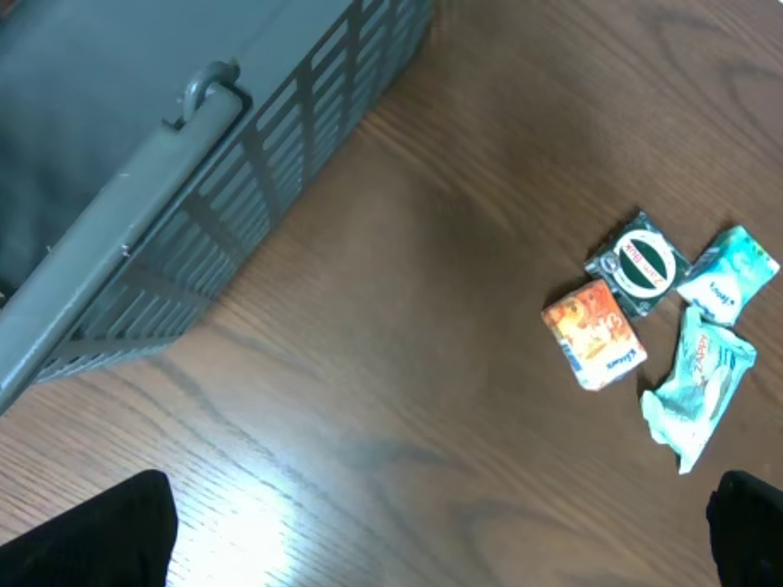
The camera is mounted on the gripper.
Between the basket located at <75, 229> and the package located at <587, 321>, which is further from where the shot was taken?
It's the package.
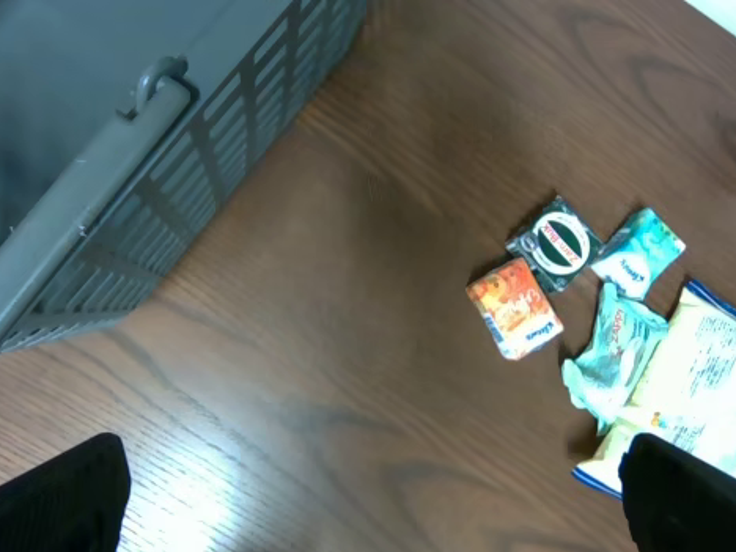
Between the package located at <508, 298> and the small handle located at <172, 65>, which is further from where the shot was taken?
It's the package.
